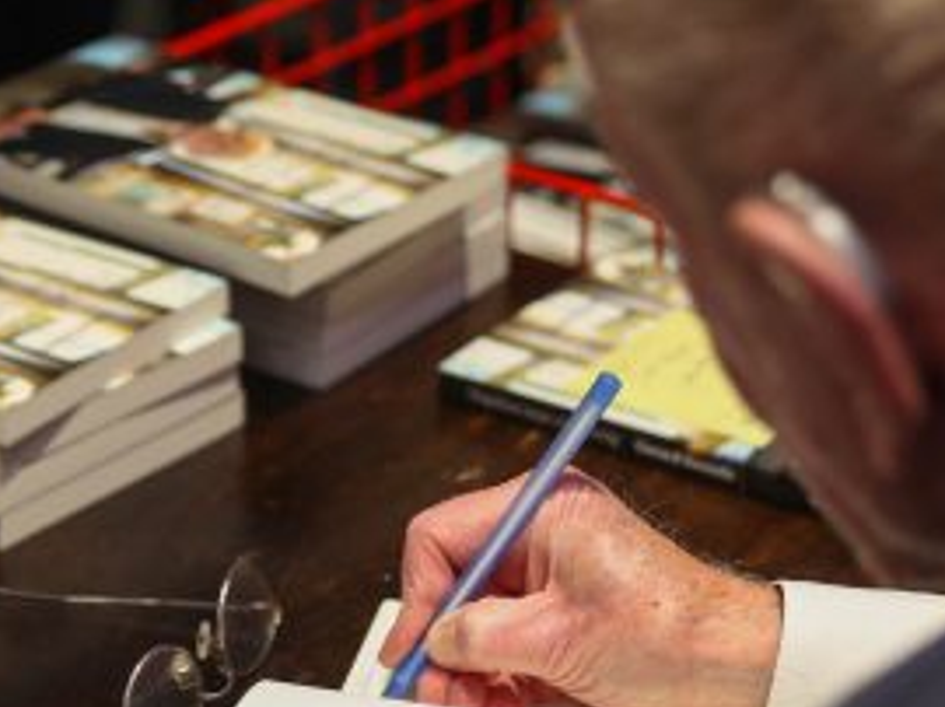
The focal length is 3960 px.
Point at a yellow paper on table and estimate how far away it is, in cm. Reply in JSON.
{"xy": [680, 379], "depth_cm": 143.4}
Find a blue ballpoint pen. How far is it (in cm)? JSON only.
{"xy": [512, 523], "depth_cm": 123.1}
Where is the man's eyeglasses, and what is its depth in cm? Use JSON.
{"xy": [148, 680], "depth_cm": 123.4}
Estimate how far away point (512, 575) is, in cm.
124.9
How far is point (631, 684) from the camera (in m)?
1.212
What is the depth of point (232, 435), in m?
1.440
